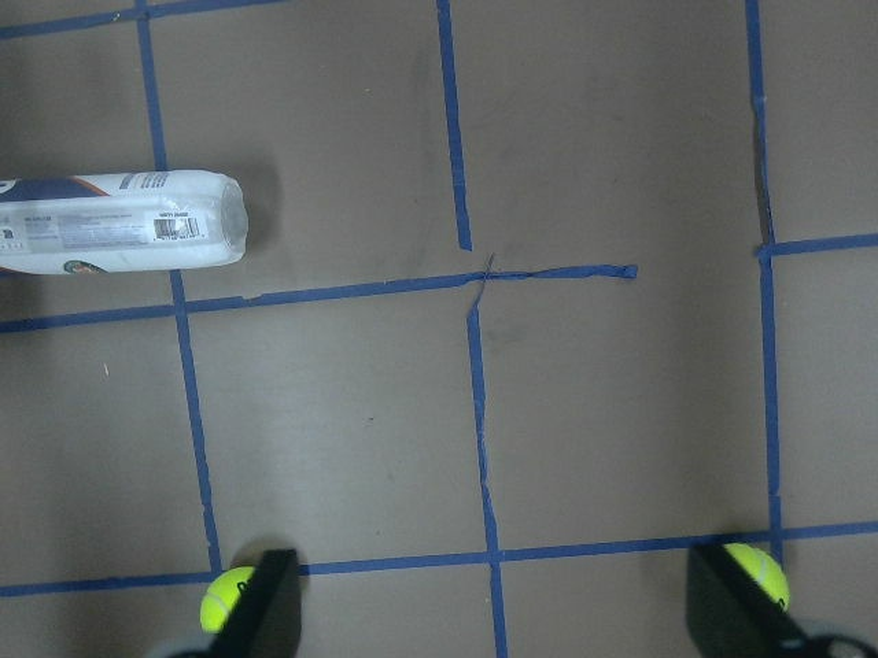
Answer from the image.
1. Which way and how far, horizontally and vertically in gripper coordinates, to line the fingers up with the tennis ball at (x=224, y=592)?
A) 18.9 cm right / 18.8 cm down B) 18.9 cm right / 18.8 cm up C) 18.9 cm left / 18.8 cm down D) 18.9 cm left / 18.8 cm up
C) 18.9 cm left / 18.8 cm down
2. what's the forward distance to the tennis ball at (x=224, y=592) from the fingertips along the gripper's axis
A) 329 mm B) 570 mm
A) 329 mm
